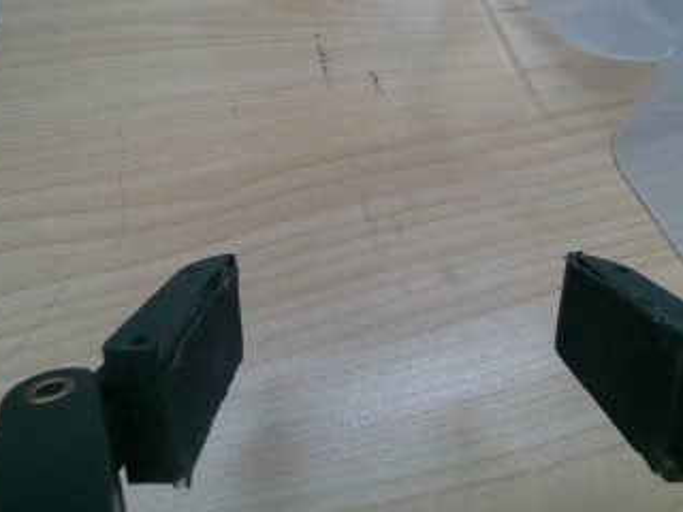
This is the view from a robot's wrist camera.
Camera distance of pixel x=124, y=389?
[A] 14.3 cm [B] 3.2 cm [C] 6.7 cm
Answer:
[C] 6.7 cm
Along the viewing direction, how far away is pixel x=624, y=60?
[A] 15.4 cm [B] 22.4 cm
Answer:
[B] 22.4 cm
I'd like the distance from the camera to pixel x=62, y=378.
[A] 1.0 cm [B] 3.5 cm [C] 1.9 cm [D] 6.6 cm
Answer:
[D] 6.6 cm
Need the farther of pixel x=528, y=323 and pixel x=295, y=485 from the camera.
[A] pixel x=528, y=323 [B] pixel x=295, y=485
Answer:
[A] pixel x=528, y=323
What is the true 3D distance from pixel x=295, y=485 to pixel x=101, y=48?
[A] 12.4 cm [B] 67.3 cm [C] 21.7 cm [D] 38.2 cm
Answer:
[C] 21.7 cm
What's the range from the camera to pixel x=152, y=193?
[A] 28.0 cm [B] 18.0 cm [C] 43.8 cm
Answer:
[B] 18.0 cm
